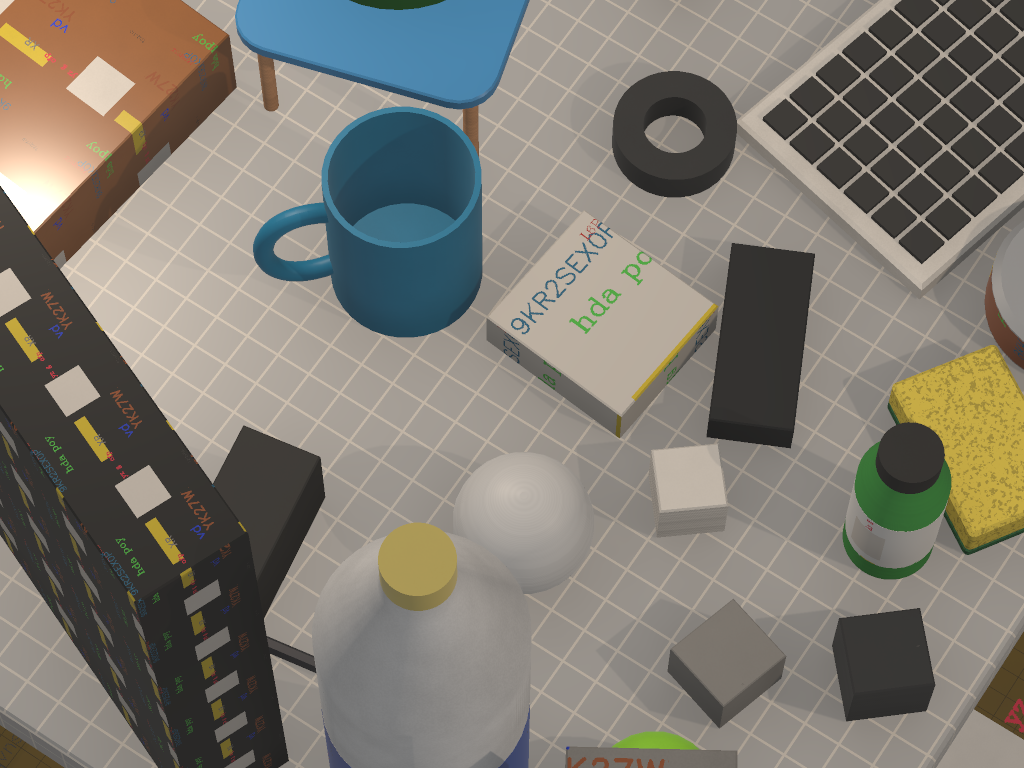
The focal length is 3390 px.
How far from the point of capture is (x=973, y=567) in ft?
5.306

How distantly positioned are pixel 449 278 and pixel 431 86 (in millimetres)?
93

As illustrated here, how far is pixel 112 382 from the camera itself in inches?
53.01

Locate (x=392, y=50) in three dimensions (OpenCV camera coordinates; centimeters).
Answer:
(-5.8, -16.1, 163.6)

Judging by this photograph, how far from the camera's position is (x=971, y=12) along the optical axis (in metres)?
1.726

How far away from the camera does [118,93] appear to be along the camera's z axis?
5.454ft

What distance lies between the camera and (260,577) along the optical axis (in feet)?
5.128

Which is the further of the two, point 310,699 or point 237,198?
point 237,198

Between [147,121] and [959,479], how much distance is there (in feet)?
1.415

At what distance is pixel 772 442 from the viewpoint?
1.639 metres

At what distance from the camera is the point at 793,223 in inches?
66.69

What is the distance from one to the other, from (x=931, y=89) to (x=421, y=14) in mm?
266

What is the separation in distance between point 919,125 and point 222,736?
486 mm

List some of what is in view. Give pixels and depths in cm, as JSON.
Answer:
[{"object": "mug", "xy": [393, 200], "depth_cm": 168.9}]

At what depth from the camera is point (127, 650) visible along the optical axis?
4.653ft

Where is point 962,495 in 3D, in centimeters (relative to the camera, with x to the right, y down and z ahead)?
(21.4, 5.3, 160.5)
